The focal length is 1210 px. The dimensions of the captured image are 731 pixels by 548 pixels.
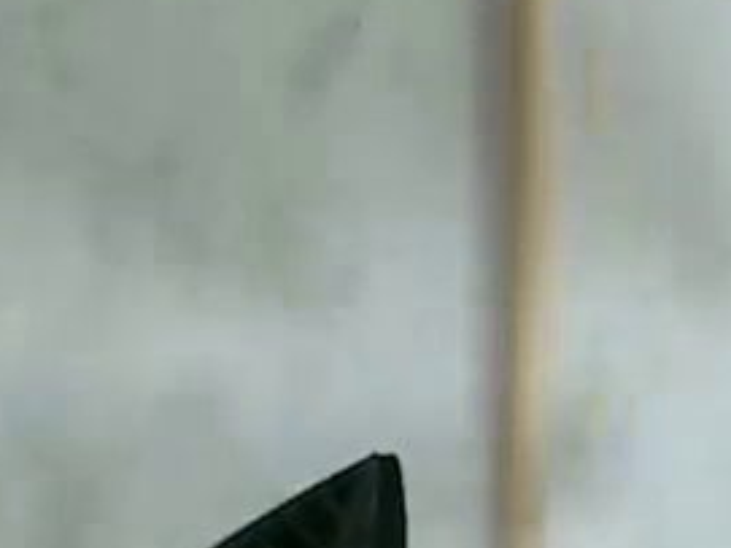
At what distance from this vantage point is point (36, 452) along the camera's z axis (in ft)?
0.479

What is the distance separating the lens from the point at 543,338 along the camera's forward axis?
0.141 metres

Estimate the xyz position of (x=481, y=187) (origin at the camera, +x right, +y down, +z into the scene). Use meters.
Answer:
(0.013, -0.010, 0.137)

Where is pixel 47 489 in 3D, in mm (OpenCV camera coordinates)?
(-37, 26, 147)

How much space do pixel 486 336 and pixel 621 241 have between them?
0.019 meters

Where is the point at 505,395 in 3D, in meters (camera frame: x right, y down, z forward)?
(0.017, 0.014, 0.143)

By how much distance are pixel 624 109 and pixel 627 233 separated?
14 mm

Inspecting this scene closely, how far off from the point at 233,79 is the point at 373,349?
1.33 inches

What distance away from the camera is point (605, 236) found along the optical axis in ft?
0.451

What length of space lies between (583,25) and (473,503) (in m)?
0.058

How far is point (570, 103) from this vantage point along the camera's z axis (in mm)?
134

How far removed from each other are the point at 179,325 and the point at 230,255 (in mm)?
10

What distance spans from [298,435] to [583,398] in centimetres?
3.4

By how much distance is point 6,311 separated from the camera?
0.142 meters

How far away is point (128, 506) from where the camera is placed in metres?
0.147

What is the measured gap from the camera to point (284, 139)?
0.136 meters

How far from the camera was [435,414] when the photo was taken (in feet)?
0.470

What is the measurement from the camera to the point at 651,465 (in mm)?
145
